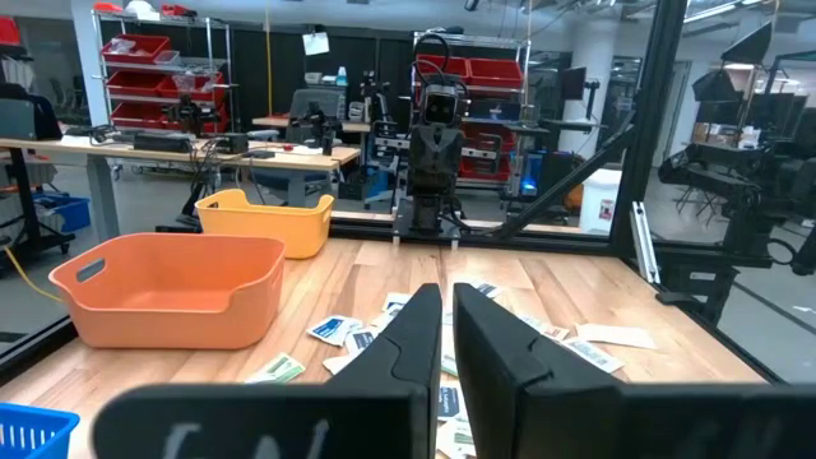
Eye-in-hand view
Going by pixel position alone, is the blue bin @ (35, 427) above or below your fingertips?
below

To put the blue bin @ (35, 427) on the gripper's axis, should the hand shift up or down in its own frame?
down

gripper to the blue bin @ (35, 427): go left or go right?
left

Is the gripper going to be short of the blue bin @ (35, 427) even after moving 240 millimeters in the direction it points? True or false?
false

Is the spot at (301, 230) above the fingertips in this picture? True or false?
true

